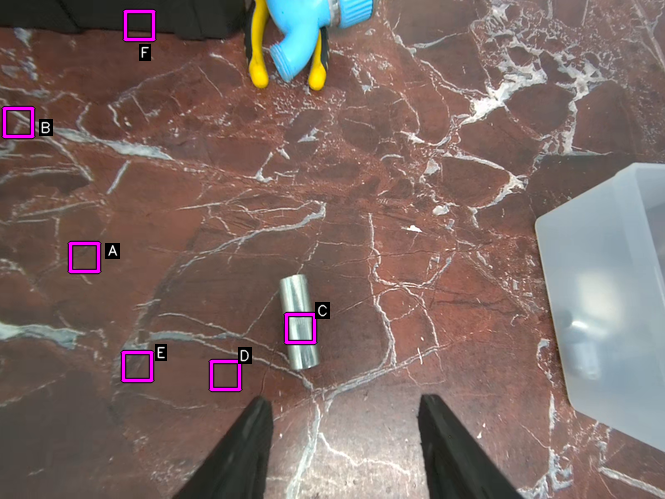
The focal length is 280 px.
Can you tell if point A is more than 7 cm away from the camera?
Yes.
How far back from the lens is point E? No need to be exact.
15 cm.
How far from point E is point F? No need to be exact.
19 cm.
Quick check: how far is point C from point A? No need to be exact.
12 cm.
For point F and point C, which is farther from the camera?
Point F.
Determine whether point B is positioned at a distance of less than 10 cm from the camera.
No.
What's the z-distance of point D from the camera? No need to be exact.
16 cm.
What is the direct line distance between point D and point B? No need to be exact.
18 cm.
